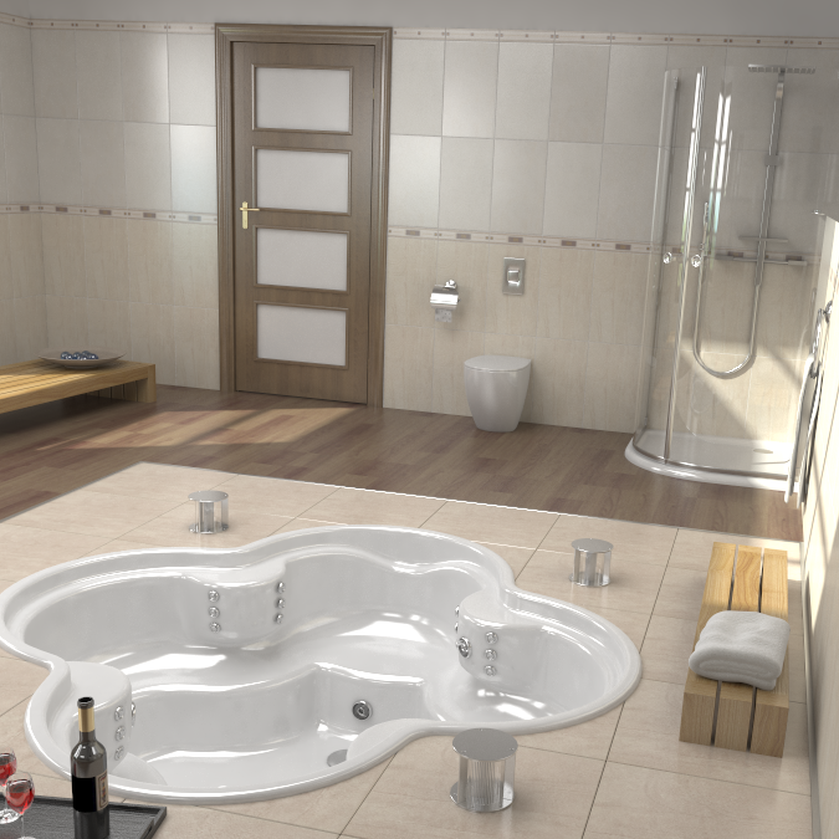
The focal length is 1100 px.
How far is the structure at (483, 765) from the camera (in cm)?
252.7
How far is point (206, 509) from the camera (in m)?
4.204
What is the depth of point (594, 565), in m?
3.869
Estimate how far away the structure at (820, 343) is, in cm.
456.8
